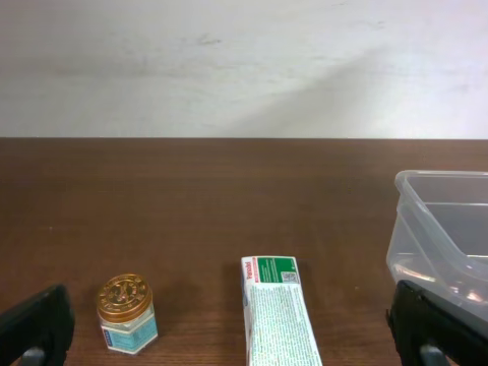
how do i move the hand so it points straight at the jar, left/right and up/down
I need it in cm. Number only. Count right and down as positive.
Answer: -7.9, 11.2
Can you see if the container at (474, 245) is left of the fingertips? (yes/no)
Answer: no
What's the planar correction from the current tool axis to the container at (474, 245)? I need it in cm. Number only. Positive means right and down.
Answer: 25.4, 13.8
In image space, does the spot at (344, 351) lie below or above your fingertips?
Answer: below
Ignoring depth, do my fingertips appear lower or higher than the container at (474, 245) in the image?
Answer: lower
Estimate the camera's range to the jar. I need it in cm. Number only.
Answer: 24.0
